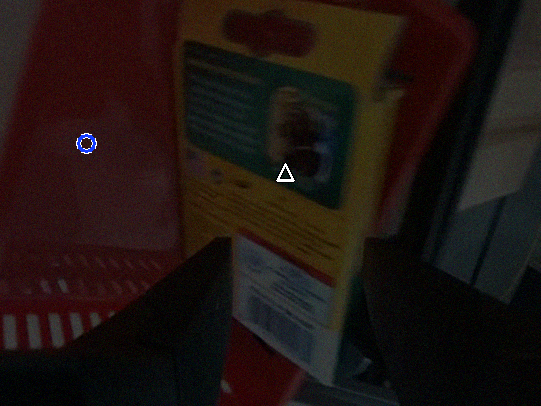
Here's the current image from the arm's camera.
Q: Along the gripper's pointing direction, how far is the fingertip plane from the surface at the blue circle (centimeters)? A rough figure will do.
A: 4 centimeters
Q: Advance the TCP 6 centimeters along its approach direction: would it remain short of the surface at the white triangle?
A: nope
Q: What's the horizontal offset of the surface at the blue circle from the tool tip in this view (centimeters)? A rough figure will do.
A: 7 centimeters left
